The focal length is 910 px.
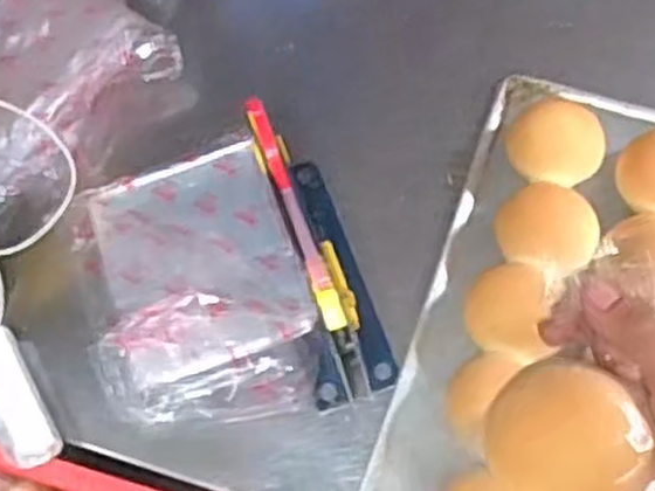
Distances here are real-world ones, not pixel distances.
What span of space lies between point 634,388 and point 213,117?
567 millimetres

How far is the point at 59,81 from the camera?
32.41 inches

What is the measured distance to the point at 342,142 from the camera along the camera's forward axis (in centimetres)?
81.3

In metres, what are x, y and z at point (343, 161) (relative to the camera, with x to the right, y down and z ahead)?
(0.014, -0.074, 0.805)

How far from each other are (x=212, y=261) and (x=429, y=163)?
20.8 cm

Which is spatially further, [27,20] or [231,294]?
[27,20]

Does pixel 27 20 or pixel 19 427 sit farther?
pixel 27 20

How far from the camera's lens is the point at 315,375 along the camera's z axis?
72.0cm

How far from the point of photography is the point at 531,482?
16.13 inches

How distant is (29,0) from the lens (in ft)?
2.896

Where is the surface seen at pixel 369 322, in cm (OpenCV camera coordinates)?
(3.4, 6.2, 73.7)

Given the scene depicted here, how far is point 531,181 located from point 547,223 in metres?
0.046

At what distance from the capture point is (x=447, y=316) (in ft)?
2.367

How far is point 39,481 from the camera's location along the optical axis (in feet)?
2.486

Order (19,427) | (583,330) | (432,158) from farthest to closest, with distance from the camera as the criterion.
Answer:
(432,158), (19,427), (583,330)

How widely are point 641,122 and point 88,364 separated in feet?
1.629

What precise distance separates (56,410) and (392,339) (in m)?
0.277

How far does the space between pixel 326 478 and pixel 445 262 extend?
0.197 meters

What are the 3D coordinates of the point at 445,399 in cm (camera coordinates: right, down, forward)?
(9.1, 11.9, 69.8)

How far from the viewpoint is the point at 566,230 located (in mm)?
716

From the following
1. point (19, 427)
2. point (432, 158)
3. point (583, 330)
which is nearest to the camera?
point (583, 330)

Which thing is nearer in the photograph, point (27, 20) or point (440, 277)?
point (440, 277)

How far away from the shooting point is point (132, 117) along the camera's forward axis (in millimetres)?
837
